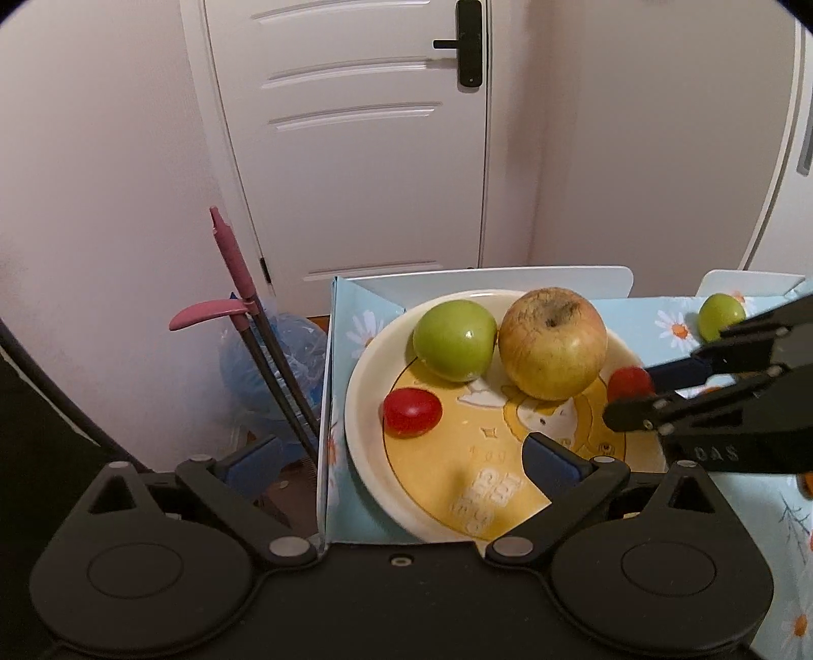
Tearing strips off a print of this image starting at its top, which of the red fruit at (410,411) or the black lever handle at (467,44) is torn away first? the black lever handle
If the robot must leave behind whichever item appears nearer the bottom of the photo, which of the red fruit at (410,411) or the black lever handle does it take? the black lever handle
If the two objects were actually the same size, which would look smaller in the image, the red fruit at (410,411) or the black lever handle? the black lever handle
